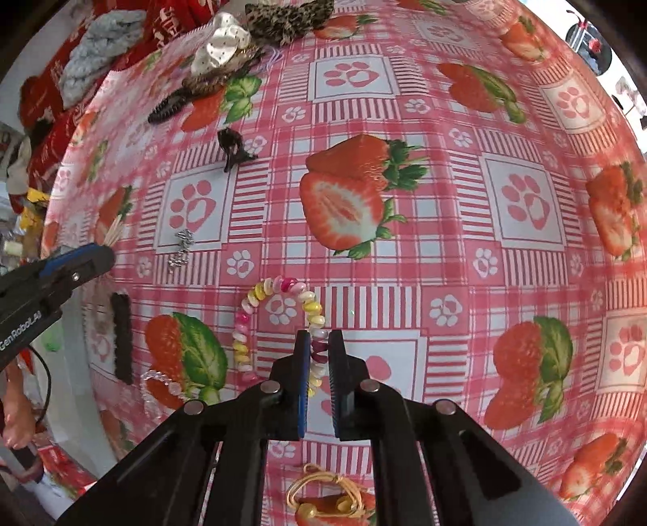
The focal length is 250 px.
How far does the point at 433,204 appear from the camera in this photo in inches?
5.46

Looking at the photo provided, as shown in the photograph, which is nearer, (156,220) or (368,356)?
(368,356)

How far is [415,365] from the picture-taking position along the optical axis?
12.9 centimetres

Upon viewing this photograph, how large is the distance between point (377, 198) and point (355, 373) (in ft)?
0.348

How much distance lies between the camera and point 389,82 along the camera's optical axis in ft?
0.515

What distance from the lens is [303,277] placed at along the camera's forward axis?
0.148 meters

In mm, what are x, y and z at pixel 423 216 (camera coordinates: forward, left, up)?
(139, -65, 36)

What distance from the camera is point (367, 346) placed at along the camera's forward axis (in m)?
0.135

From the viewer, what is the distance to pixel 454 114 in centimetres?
14.4

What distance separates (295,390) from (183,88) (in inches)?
12.03

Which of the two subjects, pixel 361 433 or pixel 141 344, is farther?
pixel 141 344

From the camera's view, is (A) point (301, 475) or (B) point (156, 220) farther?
(B) point (156, 220)

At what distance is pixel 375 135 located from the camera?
0.152 metres

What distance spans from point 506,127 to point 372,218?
155 mm

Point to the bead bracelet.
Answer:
[279, 324]

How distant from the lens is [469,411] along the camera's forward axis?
11.7 centimetres

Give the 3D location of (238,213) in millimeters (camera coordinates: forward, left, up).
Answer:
(162, 55, 44)

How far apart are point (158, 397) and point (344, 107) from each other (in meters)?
0.275
